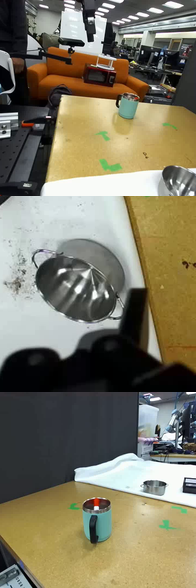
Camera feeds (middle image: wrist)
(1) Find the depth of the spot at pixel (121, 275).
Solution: Somewhere near 62.0 cm.
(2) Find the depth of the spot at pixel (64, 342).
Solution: Somewhere near 79.3 cm.
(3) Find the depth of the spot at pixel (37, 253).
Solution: Somewhere near 67.6 cm.
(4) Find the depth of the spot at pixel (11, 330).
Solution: Somewhere near 82.8 cm.
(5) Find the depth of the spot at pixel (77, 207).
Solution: Somewhere near 58.9 cm.
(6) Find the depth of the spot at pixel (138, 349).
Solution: Somewhere near 11.6 cm.
